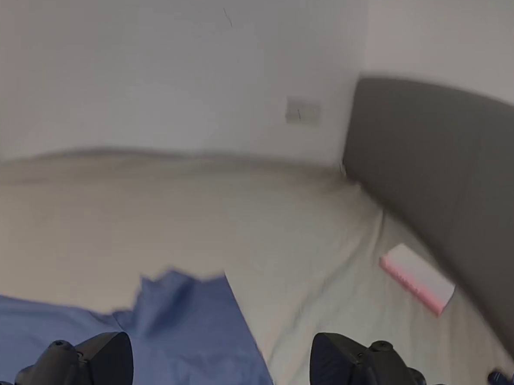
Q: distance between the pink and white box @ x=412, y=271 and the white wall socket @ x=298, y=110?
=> 0.878 m
